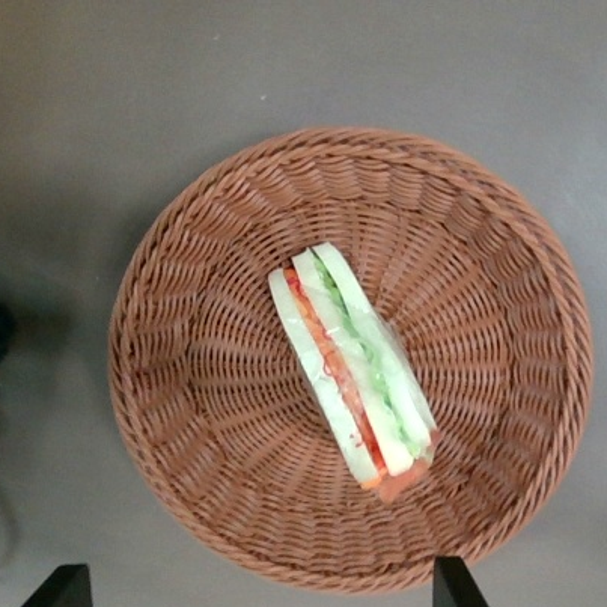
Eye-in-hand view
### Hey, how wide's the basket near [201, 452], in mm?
Roughly 292 millimeters.

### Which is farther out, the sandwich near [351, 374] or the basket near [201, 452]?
The basket.

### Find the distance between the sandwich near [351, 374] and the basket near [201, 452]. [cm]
Roughly 15.1 centimeters.

